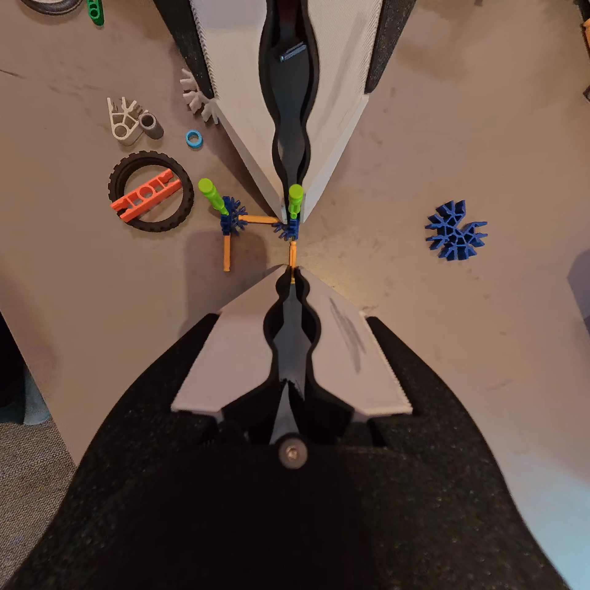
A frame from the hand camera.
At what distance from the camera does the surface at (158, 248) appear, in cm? About 14.8 centimetres from the camera.
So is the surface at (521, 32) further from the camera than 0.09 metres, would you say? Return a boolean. True
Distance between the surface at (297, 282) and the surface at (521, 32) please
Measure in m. Approximately 0.224 metres.
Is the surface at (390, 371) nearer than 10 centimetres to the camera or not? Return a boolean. True
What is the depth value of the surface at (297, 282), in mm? 126 millimetres, roughly.
